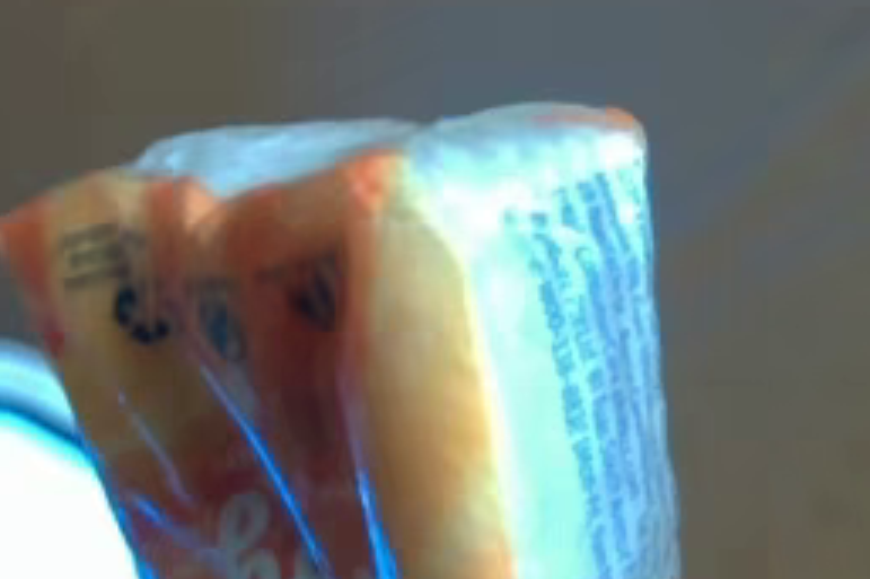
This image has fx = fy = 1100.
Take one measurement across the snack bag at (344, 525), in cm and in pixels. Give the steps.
Real span ~ 4.5 cm
Edge pixels: (133, 544), (673, 497)
Apparent span = sqrt((673 - 133)**2 + (544 - 497)**2) = 542 px
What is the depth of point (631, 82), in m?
0.209
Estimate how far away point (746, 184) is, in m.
0.215
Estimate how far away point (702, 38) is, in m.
0.201
